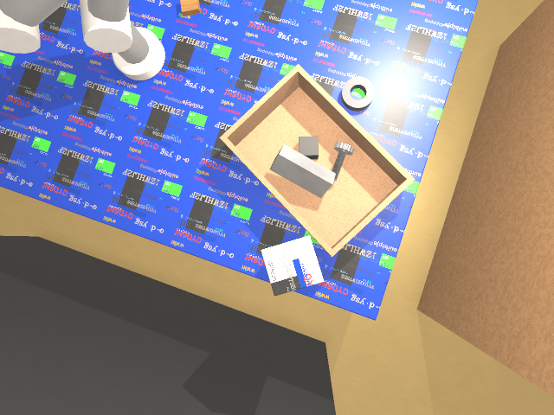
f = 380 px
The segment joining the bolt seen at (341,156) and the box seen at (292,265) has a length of 28 centimetres.
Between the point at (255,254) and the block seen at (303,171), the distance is 19 centimetres.
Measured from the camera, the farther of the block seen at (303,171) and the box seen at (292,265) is the block.
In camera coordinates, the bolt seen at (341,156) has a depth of 73 centimetres.
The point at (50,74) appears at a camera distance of 83 centimetres.
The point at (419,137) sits 75 centimetres from the camera.
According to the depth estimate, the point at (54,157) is 81 centimetres from the camera.
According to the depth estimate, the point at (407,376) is 142 centimetres from the camera.
